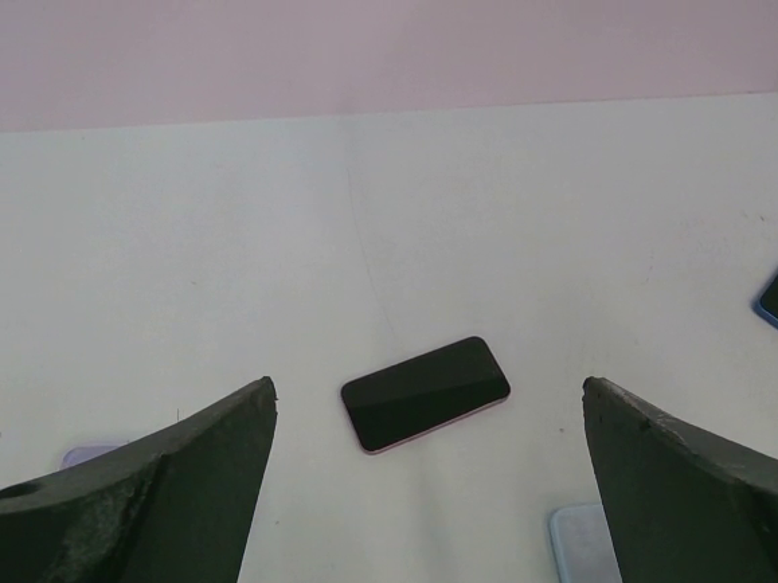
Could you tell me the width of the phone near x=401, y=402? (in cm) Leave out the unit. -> 6.9
